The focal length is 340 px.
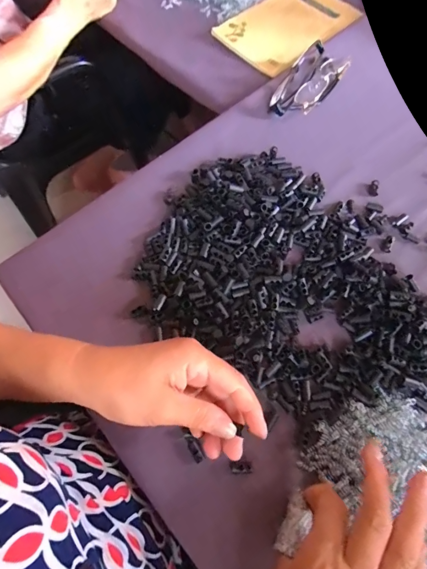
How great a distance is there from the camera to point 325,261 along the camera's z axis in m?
0.366

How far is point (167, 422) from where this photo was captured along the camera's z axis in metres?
0.238

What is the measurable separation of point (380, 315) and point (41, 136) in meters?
0.723

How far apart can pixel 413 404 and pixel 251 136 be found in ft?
1.175

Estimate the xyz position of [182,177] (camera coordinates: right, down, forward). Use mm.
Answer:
(-38, -132, 421)

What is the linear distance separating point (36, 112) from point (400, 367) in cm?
73.2

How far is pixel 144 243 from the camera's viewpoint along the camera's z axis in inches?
15.11

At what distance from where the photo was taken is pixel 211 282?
1.163 feet

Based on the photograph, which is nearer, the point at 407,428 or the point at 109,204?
the point at 407,428

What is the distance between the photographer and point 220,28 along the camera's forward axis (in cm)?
54.4

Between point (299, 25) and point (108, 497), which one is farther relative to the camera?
point (299, 25)

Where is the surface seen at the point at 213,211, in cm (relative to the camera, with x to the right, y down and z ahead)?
(0.0, -8.1, 38.3)

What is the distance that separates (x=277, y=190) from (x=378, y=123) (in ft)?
0.610

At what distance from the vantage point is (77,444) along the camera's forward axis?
0.315m

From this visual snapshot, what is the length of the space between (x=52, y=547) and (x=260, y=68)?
1.932ft

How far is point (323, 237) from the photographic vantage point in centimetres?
38.0

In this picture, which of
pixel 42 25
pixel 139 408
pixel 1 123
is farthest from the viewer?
pixel 1 123

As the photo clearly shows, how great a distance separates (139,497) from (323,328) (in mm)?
232

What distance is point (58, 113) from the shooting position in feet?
2.232

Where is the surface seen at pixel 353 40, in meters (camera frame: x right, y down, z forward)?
(0.216, -0.376, 0.528)

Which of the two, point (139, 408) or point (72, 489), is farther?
point (72, 489)

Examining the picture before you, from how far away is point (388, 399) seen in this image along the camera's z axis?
1.018 ft

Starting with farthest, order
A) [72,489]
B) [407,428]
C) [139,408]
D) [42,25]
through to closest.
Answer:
[42,25] → [407,428] → [72,489] → [139,408]
